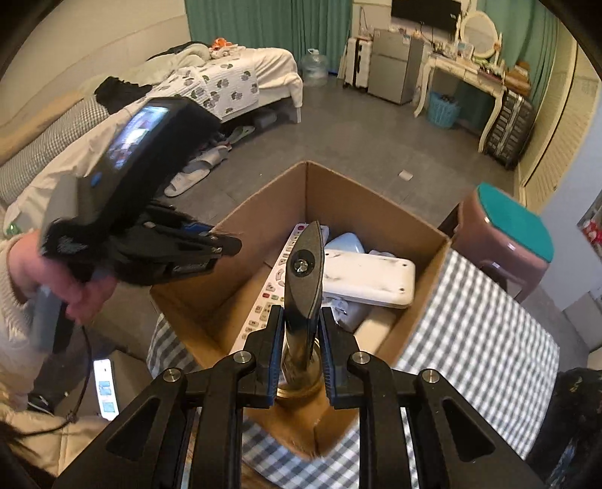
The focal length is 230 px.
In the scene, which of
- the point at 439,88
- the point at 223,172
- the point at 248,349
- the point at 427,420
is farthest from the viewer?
the point at 439,88

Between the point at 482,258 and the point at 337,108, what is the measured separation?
6.102 ft

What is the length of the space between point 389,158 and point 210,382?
1536 millimetres

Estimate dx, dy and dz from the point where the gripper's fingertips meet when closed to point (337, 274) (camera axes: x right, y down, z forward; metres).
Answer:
(0.035, -0.015, 0.093)

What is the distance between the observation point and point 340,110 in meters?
1.754

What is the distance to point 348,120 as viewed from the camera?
1626 millimetres

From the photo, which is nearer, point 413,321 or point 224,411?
point 224,411

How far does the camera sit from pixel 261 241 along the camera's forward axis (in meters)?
0.276

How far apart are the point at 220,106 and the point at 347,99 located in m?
1.474

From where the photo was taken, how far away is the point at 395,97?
1.886 meters

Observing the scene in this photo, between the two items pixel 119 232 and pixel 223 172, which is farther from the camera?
pixel 223 172

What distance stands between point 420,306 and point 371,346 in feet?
0.209

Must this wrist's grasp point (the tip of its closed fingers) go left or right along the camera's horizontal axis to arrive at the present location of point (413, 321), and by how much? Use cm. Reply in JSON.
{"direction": "right", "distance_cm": 8.4}

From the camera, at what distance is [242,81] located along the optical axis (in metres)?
1.022

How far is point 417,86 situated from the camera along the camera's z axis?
1.803 meters

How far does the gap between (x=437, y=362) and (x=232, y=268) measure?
27.4 cm

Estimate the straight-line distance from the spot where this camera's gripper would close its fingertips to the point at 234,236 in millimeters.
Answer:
133

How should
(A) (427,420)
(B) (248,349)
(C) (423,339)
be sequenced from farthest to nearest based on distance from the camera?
(C) (423,339), (B) (248,349), (A) (427,420)

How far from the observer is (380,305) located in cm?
19.9

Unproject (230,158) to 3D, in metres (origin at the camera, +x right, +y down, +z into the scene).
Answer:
(-0.439, -0.591, 1.333)

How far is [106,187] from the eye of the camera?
8.0cm

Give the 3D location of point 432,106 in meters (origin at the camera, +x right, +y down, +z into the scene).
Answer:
(1.271, -1.402, 1.636)

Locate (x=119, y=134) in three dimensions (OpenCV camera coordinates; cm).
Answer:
(-12.3, -8.0, 10.6)

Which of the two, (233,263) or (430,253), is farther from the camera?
(233,263)

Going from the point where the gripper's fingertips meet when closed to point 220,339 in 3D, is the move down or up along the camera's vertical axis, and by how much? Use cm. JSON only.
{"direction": "down", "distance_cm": 6.6}

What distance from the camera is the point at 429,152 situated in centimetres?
139.5

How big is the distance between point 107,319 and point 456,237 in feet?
4.482
